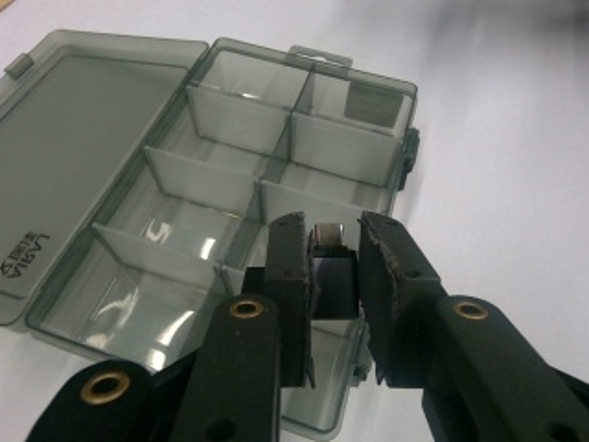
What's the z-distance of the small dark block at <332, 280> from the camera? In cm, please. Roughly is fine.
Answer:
9
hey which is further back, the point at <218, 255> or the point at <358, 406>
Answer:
point at <218, 255>
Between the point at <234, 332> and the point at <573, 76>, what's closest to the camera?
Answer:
point at <234, 332>
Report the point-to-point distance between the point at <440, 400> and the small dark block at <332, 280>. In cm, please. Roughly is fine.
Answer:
3
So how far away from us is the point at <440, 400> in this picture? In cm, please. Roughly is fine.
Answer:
6
